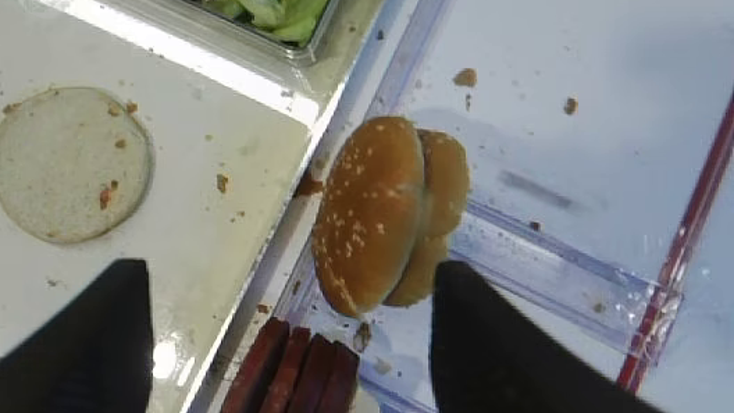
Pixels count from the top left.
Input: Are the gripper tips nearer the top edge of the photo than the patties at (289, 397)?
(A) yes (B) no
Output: (A)
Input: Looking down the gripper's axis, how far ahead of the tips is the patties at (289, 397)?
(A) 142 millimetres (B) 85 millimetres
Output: (A)
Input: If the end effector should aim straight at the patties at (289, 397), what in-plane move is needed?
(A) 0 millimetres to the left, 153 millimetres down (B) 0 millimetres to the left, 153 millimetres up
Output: (A)
